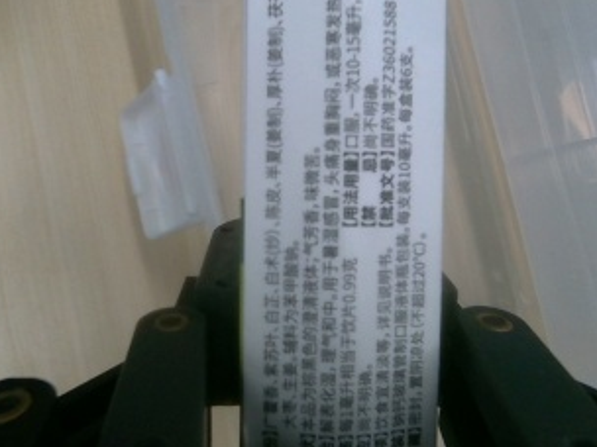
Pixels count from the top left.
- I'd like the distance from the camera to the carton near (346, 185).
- It's 6.6 cm away.
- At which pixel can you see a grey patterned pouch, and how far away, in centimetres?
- I can't find the grey patterned pouch in this picture.
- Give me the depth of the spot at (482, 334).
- 7.2 cm from the camera.
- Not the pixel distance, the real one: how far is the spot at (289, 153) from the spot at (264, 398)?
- The distance is about 3.9 cm.
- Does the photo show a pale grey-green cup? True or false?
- False.
